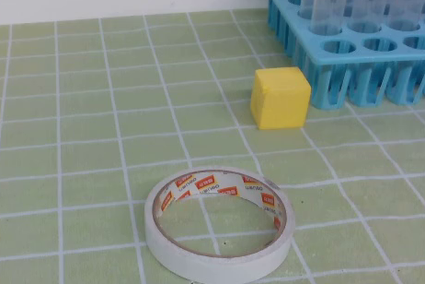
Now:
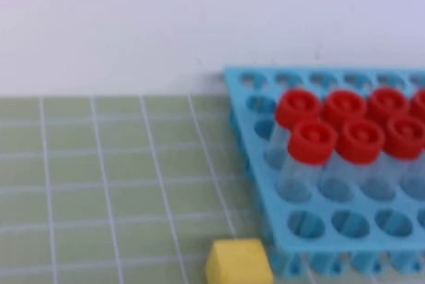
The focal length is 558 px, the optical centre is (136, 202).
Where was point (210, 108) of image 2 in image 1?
[250, 16]
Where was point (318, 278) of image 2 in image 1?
[356, 107]
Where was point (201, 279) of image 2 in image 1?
[246, 113]
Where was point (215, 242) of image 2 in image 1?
[257, 72]
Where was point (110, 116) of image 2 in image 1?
[160, 26]
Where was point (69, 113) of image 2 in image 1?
[124, 27]
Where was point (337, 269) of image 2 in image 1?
[373, 101]
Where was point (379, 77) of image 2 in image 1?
out of view
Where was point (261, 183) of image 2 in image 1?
[296, 28]
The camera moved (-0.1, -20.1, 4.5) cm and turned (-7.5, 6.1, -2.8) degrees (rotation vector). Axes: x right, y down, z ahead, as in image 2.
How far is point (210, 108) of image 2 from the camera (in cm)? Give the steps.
Match in image 1: (250, 16)
Lens distortion: small
Without the rotation = (250, 16) rotated by (7.5, -6.1, 2.8) degrees = (205, -61)
Disparity in y = -61 - 108 = -169 px
Pixels from centre = -61 - 202 = -263 px
Depth = (focal length · move down - pixels from centre · move ahead) / disparity = (558 · (-20.1) - (-263) · 4.5) / (-169) = (-11215.8 - (-1183.5)) / (-169) = -10032.3 / (-169) = 59.4 cm
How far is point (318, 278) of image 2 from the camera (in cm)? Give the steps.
Match in image 1: (356, 107)
Lens distortion: small
Without the rotation = (356, 107) rotated by (7.5, -6.1, 2.8) degrees = (301, 44)
Disparity in y = 44 - 278 = -234 px
Pixels from centre = 44 - 202 = -158 px
Depth = (focal length · move down - pixels from centre · move ahead) / disparity = (558 · (-20.1) - (-158) · 4.5) / (-234) = (-11215.8 - (-711)) / (-234) = -10504.8 / (-234) = 44.9 cm
